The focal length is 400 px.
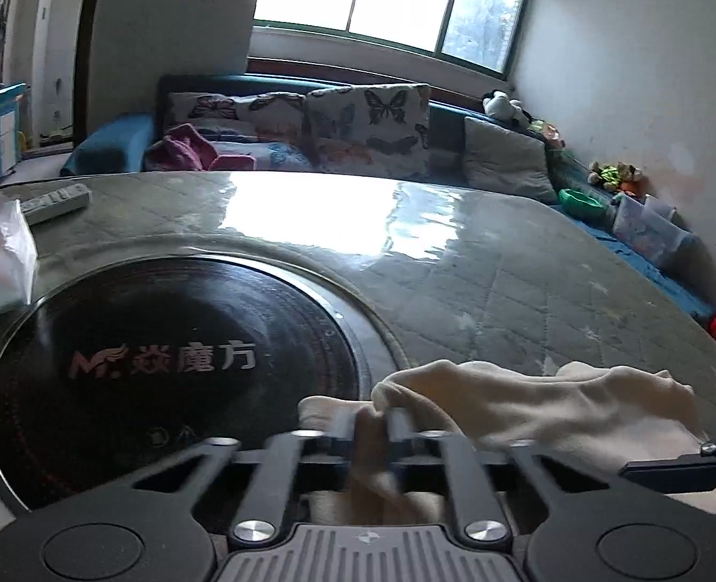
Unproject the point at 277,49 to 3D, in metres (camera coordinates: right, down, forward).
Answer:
(-0.506, -1.505, 2.109)

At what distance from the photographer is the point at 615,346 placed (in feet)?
0.990

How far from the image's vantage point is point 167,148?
123.1cm

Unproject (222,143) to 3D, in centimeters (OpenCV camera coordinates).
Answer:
(-53.1, -58.1, 142.4)

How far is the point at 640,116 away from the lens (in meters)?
1.768

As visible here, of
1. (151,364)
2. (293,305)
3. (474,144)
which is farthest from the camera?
(474,144)

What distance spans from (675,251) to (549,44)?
184.2 cm

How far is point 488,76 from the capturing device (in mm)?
2678

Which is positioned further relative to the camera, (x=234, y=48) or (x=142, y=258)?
(x=234, y=48)

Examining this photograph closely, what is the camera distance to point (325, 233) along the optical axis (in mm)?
369

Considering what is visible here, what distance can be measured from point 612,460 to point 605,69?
109.33 inches

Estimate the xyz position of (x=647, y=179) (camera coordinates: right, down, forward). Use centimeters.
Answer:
(167.0, -69.0, 180.4)

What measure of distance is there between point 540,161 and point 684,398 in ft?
7.513

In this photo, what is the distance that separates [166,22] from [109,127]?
25.94 inches

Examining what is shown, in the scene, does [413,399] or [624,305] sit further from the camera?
[624,305]

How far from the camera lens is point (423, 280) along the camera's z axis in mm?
328

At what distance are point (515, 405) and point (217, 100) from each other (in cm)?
169.3

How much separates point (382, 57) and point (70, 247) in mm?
2615

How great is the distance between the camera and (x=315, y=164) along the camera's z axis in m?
1.687

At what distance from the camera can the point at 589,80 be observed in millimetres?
2063

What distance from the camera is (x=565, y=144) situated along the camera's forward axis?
2.365 m

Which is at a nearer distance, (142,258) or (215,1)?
(142,258)

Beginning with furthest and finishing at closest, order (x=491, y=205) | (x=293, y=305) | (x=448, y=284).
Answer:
(x=491, y=205) → (x=448, y=284) → (x=293, y=305)
